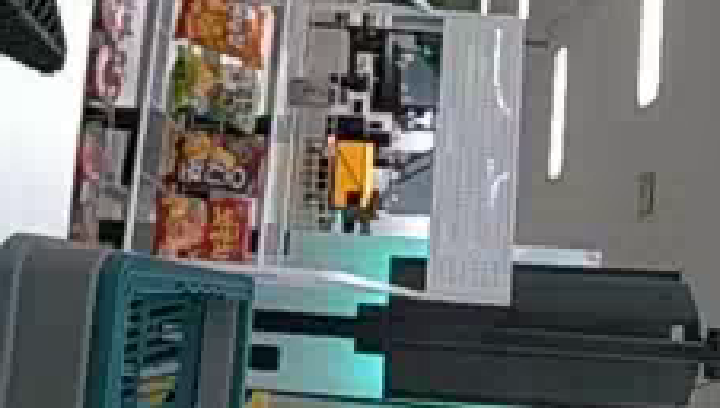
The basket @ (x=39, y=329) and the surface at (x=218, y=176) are 131cm apart.
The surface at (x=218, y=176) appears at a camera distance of 160cm.
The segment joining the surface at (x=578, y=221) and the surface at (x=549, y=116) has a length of 129cm.
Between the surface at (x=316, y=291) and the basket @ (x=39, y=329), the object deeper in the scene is the surface at (x=316, y=291).
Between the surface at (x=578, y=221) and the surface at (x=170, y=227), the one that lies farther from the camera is the surface at (x=578, y=221).
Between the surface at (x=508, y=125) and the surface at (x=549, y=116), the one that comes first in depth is the surface at (x=508, y=125).
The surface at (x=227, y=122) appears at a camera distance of 165cm.
